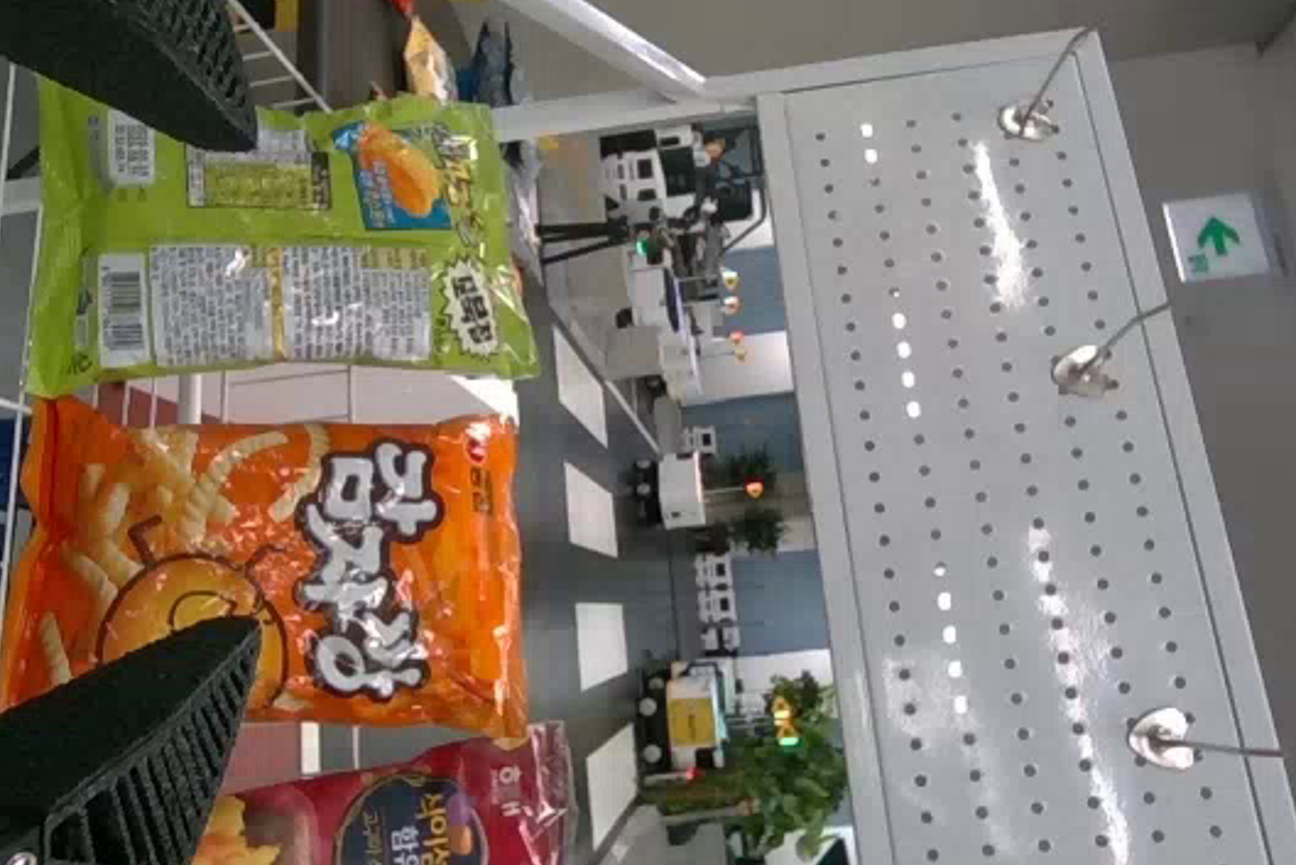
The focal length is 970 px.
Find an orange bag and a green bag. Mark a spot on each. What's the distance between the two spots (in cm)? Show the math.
Orange bag: pixel (363, 542), depth ≈ 45.6 cm
Green bag: pixel (346, 243), depth ≈ 47.3 cm
Difference in the image plane ≈ 14.5 cm
Depth difference = 47.3 − 45.6 = 1.7 cm
Straight-line distance = √(difference in the image plane² + depth difference²) = √(14.5² + 1.7²) = 14.6 cm
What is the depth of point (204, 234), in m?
0.444
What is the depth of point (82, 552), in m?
0.407
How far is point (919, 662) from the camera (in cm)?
46.0
